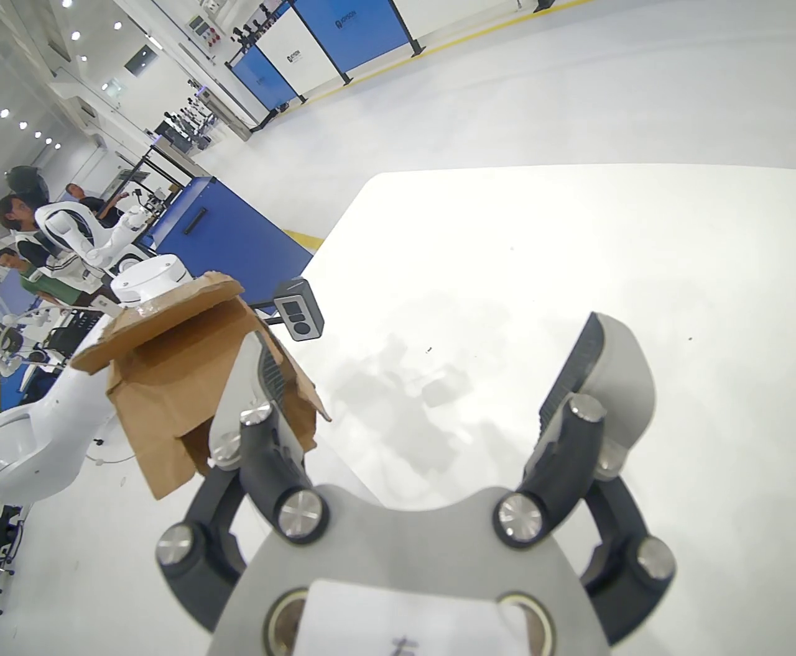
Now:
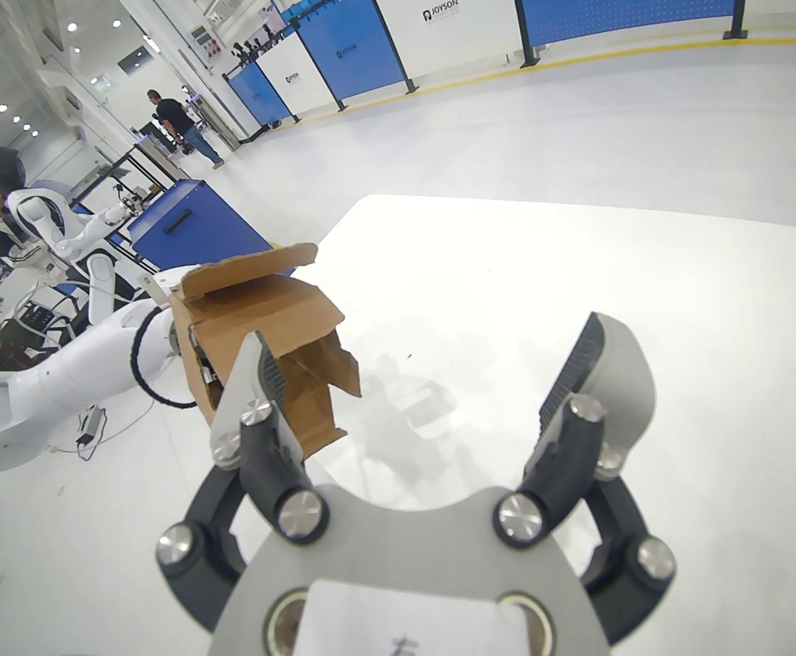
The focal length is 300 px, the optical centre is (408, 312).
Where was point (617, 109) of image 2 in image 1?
[645, 46]
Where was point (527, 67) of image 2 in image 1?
[541, 10]
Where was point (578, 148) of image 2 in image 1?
[604, 94]
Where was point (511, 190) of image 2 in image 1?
[531, 149]
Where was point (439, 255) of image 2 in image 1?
[450, 230]
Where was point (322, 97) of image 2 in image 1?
[326, 73]
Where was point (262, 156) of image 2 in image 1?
[273, 143]
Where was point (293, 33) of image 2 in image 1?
[290, 9]
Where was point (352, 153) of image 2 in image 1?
[362, 127]
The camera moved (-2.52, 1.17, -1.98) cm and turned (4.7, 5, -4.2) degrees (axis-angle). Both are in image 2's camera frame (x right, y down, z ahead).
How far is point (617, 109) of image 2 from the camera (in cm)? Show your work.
Same point in image 1: (645, 46)
Lens distortion: too large to triangulate
Depth by eye: about 178.4 cm
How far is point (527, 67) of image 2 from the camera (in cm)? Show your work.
Same point in image 1: (541, 10)
Lens distortion: too large to triangulate
Depth by eye: about 270.6 cm
